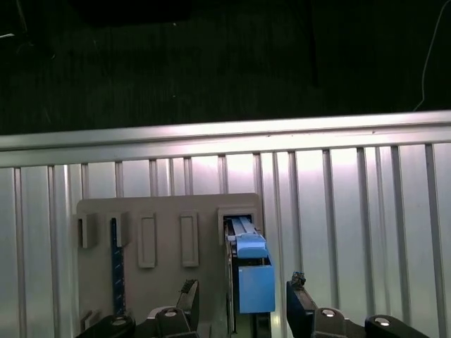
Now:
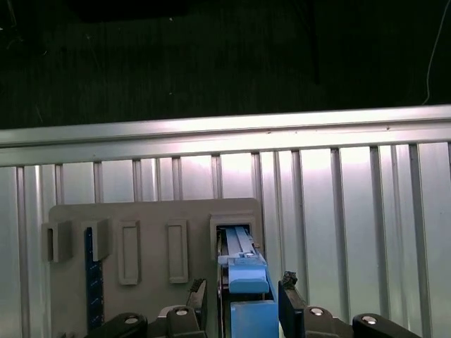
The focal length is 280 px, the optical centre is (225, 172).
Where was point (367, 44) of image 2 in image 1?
[364, 48]
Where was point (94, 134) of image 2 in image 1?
[116, 137]
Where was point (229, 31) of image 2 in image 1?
[231, 35]
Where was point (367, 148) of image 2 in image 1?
[354, 149]
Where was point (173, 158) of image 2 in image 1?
[185, 158]
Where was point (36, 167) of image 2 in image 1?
[65, 166]
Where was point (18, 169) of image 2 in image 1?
[49, 168]
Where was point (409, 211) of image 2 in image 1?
[391, 205]
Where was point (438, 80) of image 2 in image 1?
[433, 83]
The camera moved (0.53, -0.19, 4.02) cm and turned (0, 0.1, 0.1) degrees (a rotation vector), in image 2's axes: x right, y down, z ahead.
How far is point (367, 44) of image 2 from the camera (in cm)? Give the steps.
Match in image 1: (364, 48)
Lens distortion: small
Without the rotation = (364, 48) rotated by (0, -0.1, -0.1) degrees = (363, 48)
Parallax in x = 363 − 367 = -4 px, too small to triangulate
Depth by eye ≈ 110.1 cm
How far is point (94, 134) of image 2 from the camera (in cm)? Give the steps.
Match in image 1: (116, 137)
Lens distortion: small
Without the rotation = (116, 137) rotated by (0, -0.1, -0.1) degrees = (115, 137)
Parallax in x = 115 − 94 = 21 px
Pixels from centre = 115 − 225 = -110 px
Depth = (focal length × move right − pixels from centre × move ahead) / parallax = (280 × 0.53 − (-110) × 4.02) / 21 = (148.4 − (-442.2)) / 21 = 590.6 / 21 = 28.1 cm
